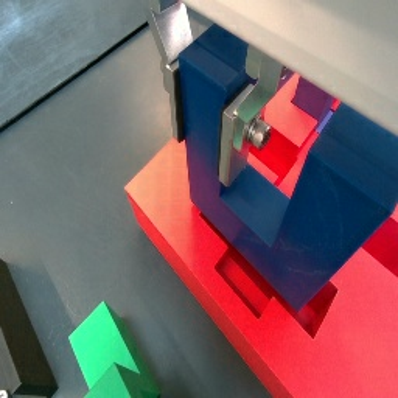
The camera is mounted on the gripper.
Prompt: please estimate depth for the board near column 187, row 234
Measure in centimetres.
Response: 19.2

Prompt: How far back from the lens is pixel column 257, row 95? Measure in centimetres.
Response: 11.2

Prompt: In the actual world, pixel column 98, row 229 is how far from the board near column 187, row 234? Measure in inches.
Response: 4.6

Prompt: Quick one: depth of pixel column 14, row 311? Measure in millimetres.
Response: 207

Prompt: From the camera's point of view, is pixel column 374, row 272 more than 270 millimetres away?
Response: no

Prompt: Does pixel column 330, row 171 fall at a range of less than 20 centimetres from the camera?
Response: yes

